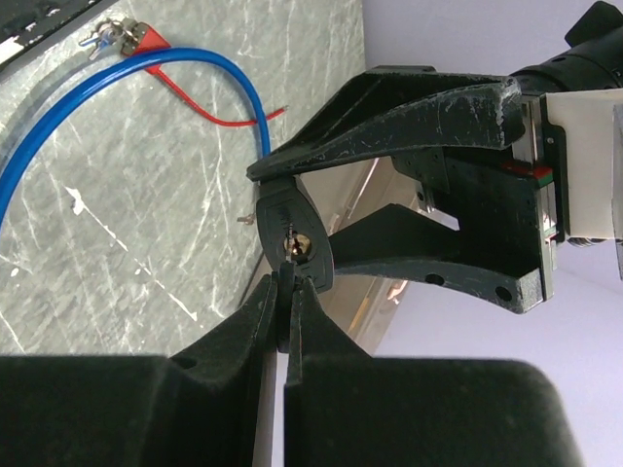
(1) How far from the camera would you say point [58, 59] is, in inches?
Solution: Roughly 13.0 inches
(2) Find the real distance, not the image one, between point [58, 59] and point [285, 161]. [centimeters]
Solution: Roughly 25.7 centimeters
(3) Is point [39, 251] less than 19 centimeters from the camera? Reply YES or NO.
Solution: NO
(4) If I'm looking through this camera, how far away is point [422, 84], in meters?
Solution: Roughly 0.177 meters
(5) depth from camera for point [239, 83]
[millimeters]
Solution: Roughly 490 millimeters
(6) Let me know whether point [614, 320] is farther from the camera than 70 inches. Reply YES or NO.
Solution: NO
